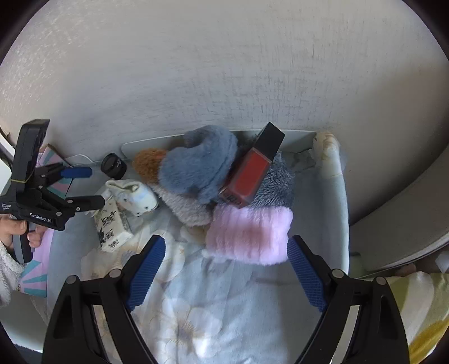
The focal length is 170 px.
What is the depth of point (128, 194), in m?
0.17
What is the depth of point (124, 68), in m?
0.11
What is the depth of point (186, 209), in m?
0.17
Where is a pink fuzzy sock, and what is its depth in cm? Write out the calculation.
Location: (247, 234)
Opposite edges: (245, 262), (251, 207)
Apparent size = sqrt((251 - 245)**2 + (262 - 207)**2) = 55 px
Actual size ~ 4.9 cm
Distance = focal length * actual size / apparent size = 170 * 4.9 / 55 = 15.1 cm
